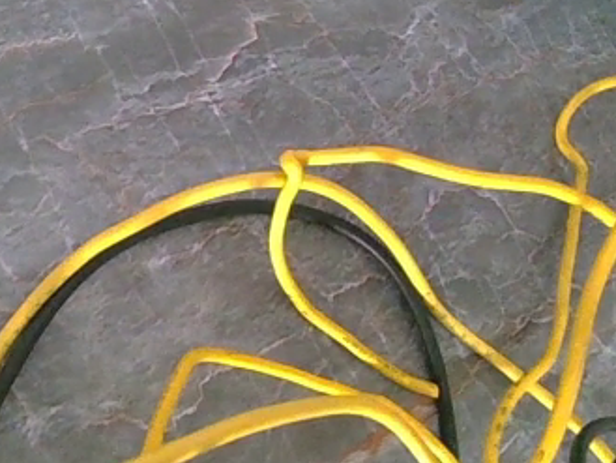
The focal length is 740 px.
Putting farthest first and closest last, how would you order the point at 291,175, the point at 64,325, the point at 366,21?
1. the point at 366,21
2. the point at 291,175
3. the point at 64,325

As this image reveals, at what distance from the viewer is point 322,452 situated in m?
0.157

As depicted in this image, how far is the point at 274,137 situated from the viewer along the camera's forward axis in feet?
0.545

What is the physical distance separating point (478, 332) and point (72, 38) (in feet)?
0.374

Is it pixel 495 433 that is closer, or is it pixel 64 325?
pixel 64 325

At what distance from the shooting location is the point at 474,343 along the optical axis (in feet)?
0.574

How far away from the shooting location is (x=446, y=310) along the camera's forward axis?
0.174 m

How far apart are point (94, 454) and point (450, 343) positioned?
0.276ft

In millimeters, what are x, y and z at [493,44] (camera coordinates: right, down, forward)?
(48, -49, 198)

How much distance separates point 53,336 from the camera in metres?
0.138

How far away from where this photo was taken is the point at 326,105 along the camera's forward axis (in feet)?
0.569

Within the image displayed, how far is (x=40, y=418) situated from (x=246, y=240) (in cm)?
5.5

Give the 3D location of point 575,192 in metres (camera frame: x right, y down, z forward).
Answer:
(0.068, -0.010, 0.196)

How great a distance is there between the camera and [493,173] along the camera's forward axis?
0.189 m

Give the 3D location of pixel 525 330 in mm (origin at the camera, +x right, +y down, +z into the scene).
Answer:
(52, 24, 184)

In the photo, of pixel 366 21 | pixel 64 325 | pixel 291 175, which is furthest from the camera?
pixel 366 21

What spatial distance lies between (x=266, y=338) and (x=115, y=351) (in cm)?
3.2

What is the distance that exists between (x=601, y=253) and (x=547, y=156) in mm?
28

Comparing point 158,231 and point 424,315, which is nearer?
point 158,231

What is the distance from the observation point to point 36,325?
0.449 ft

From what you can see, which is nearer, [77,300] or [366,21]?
[77,300]

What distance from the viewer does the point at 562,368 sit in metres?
0.184
